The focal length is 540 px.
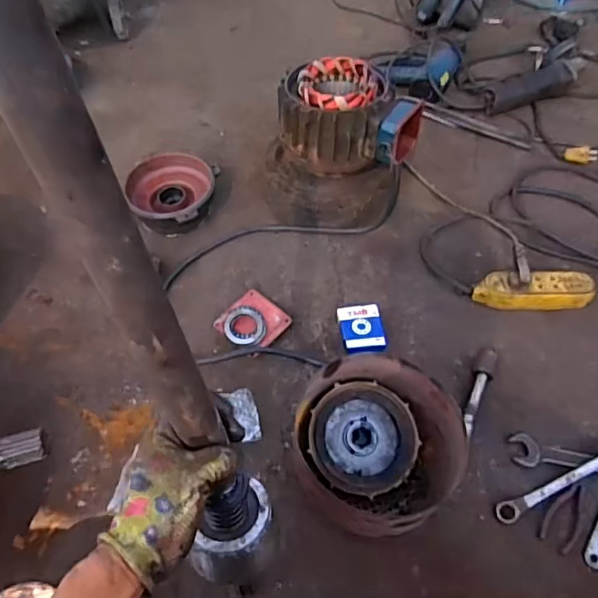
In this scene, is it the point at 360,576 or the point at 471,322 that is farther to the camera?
the point at 471,322

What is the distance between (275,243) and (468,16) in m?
0.865

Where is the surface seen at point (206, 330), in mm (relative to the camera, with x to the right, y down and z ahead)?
(-155, 51, 888)

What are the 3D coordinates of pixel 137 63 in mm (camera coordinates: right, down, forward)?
(-441, -640, 1404)

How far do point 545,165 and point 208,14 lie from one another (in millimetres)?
1056

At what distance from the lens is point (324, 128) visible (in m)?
0.878

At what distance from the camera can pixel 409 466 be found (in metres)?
0.737

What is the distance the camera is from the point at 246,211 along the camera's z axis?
106.2 centimetres

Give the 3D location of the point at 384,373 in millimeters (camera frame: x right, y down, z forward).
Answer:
(115, 101, 745)

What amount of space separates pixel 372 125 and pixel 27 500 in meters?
0.767

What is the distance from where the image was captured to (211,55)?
4.750 ft

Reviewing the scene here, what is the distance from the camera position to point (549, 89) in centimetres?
131.2

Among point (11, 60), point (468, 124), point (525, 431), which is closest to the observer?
point (11, 60)

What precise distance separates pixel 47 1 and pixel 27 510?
1109 mm

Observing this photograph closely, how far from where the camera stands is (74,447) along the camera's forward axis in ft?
2.547

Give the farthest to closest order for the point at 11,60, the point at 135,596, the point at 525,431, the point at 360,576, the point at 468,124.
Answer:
the point at 468,124 > the point at 525,431 > the point at 360,576 > the point at 135,596 > the point at 11,60

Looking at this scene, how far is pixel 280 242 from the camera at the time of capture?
100.2cm

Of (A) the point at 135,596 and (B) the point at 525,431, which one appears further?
(B) the point at 525,431

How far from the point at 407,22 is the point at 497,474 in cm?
119.6

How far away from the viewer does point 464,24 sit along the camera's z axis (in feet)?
4.546

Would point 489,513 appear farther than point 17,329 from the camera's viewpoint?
No

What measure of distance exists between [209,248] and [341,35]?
858 millimetres

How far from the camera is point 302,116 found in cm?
88.5
